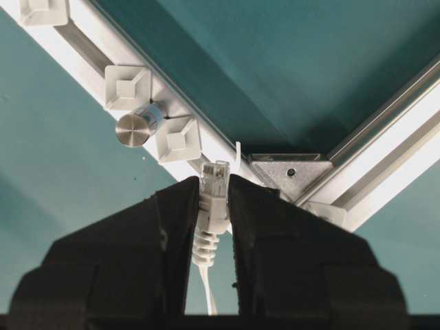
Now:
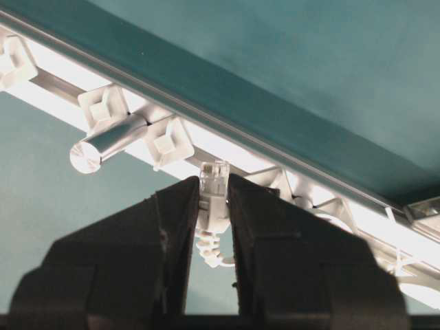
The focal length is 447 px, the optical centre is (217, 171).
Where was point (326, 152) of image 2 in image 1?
[197, 84]
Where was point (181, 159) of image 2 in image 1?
[52, 25]
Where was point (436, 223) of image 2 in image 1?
[270, 169]
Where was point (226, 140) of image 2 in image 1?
[104, 23]
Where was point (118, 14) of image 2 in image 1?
out of view
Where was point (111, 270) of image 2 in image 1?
on the gripper
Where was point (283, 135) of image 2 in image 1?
[162, 54]
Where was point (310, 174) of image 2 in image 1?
[174, 89]
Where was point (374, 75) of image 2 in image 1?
[258, 26]
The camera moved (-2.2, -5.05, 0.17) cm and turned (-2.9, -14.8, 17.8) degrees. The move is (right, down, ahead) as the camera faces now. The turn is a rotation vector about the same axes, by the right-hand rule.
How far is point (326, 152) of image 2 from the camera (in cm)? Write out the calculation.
Match in image 1: (197, 84)
Lens distortion: small
Without the rotation = (197, 84) rotated by (2.9, 14.8, -17.8) degrees = (282, 52)
Disparity in y = 52 - 152 = -100 px
Pixels from centre = 52 - 171 = -119 px
Depth = (focal length * move down - pixels from centre * move ahead) / disparity = (447 * (-5.05) - (-119) * 0.17) / (-100) = (-2257.35 - (-20.23)) / (-100) = -2237.12 / (-100) = 22.4 cm
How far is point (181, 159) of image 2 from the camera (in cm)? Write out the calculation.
Match in image 1: (52, 25)
Lens distortion: small
Without the rotation = (52, 25) rotated by (2.9, 14.8, -17.8) degrees = (134, 48)
Disparity in y = 48 - 159 = -111 px
Pixels from centre = 48 - 171 = -123 px
Depth = (focal length * move down - pixels from centre * move ahead) / disparity = (447 * (-5.05) - (-123) * 0.17) / (-111) = (-2257.35 - (-20.91)) / (-111) = -2236.44 / (-111) = 20.1 cm
